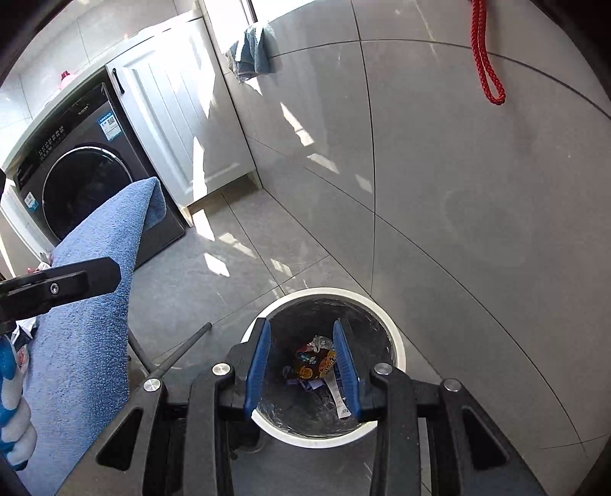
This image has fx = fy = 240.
Query: In terms of depth, which comes first from the camera: pixel (438,292) or pixel (192,93)?
Result: Of pixel (438,292) and pixel (192,93), the lower depth value goes to pixel (438,292).
Query: How far from the camera would you say pixel (188,84) is? (Unit: m)
Result: The z-distance from the camera to pixel (188,84) is 0.618 m.
Query: Camera-wise, pixel (275,372) or pixel (151,145), which is closer?
Result: Of pixel (275,372) and pixel (151,145), nearest the camera position is pixel (275,372).
Query: pixel (439,238) vs pixel (118,377), which is further away
Result: Given pixel (439,238) and pixel (118,377), the farther one from the lens is pixel (439,238).
Query: What distance separates pixel (192,93) from pixel (188,84)? (Unit: m)
Result: Going straight from pixel (192,93) to pixel (188,84) covers 0.043 m.
